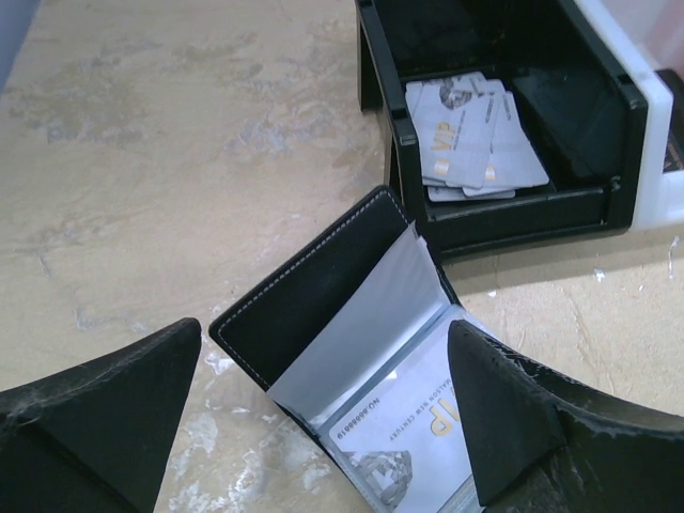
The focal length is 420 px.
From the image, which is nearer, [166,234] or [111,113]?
[166,234]

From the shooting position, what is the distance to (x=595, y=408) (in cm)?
7.4

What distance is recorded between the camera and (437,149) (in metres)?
0.268

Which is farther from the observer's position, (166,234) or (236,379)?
(166,234)

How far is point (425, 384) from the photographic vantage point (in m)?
0.193

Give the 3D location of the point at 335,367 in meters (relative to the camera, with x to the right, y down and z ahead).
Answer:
(-0.006, 0.049, 0.191)

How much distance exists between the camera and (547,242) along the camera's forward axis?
0.715ft

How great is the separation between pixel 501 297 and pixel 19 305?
0.936ft

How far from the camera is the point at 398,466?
0.177m

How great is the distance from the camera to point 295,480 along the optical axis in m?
0.198

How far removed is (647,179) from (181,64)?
34.1 centimetres

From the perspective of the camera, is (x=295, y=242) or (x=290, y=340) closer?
(x=290, y=340)

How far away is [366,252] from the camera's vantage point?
191mm

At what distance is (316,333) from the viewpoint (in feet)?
0.628

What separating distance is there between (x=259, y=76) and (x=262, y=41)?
0.144 feet

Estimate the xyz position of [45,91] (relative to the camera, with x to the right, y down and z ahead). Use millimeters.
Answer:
(-246, -138, 335)

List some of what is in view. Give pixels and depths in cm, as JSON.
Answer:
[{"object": "credit cards", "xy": [470, 144], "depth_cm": 26.8}, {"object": "black tray", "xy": [513, 219], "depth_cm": 21.2}, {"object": "white tray", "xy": [654, 144], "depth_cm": 20.0}, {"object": "card holder", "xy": [315, 283], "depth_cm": 18.6}]

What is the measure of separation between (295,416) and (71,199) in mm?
221
